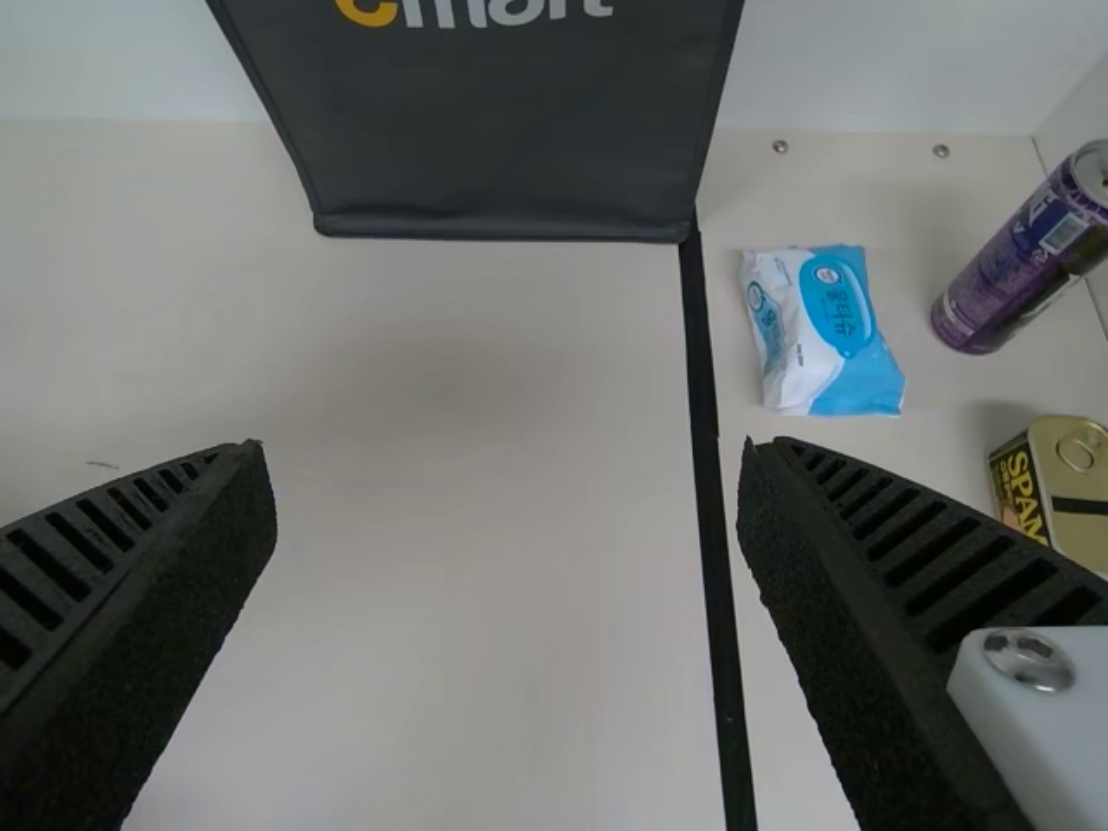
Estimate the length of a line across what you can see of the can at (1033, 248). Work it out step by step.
Actual size ≈ 5.3 cm
Opposite edges: (1006, 223), (1071, 283)
Size in pixels = √((1071 − 1006)² + (283 − 223)²) = 88 px
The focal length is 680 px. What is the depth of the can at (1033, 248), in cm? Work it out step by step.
Depth = focal length × actual size / size in pixels = 680 × 5.3 / 88 = 41.0 cm
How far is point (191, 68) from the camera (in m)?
0.544
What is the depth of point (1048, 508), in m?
0.405
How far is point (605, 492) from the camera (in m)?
0.451
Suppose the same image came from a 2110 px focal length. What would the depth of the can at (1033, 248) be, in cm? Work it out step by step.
Depth = focal length × actual size / size in pixels = 2110 × 5.3 / 88 = 127.1 cm
